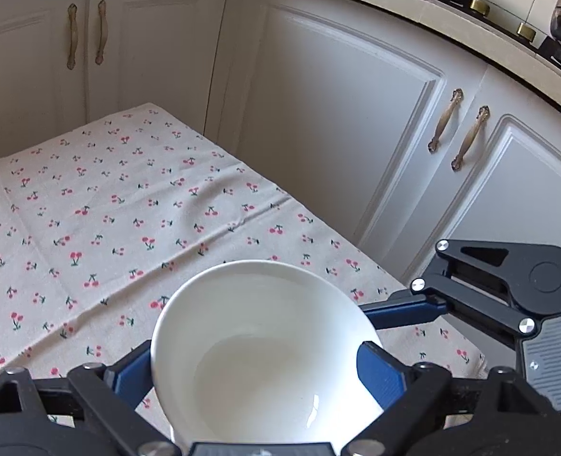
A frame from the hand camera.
How far is the spot at x=188, y=331 from me, looking through this camera?
5.9 inches.
Estimate the distance between the camera and the spot at x=4, y=126.
20.6 inches.
Say the depth of the spot at x=475, y=390.
3.5 inches.
Do you think the spot at x=324, y=47 or the spot at x=238, y=209 is closer to the camera?
The spot at x=238, y=209.
distance camera the spot at x=551, y=318
4.5 inches.
Can you tell how far the spot at x=536, y=241 is from the camera?
21.5 inches.
